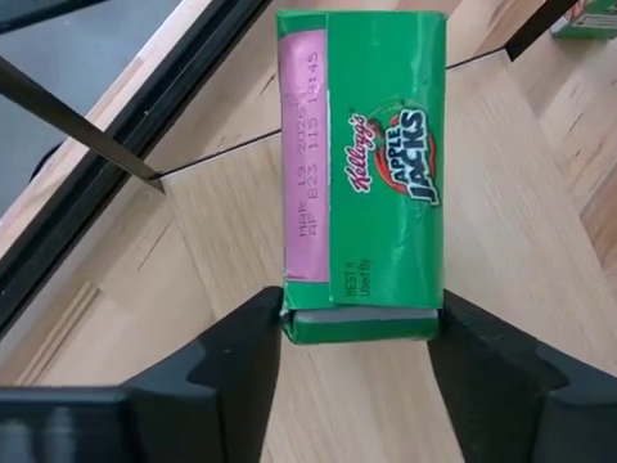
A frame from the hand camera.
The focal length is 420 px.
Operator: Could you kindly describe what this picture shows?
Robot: The picture shows a dark two-fingered gripper holding a small green Apple Jacks cereal box over pale wood, with black bars and a grey area at the upper left.
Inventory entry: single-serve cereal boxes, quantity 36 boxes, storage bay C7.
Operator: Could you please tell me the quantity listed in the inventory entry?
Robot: 36 boxes
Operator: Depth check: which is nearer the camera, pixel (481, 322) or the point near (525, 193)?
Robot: pixel (481, 322)
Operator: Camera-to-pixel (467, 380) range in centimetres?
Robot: about 8.1 cm
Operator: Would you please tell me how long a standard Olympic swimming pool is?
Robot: A standard Olympic swimming pool is 50 metres long.
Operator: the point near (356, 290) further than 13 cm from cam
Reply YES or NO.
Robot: NO
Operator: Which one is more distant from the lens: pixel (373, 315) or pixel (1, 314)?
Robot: pixel (1, 314)
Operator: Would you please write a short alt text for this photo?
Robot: A black gripper holds a small green Kellogg's Apple Jacks box above light wooden surfaces.
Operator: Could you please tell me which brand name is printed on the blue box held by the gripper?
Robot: The box is actually green, and the brand name printed on it is Kellogg's.
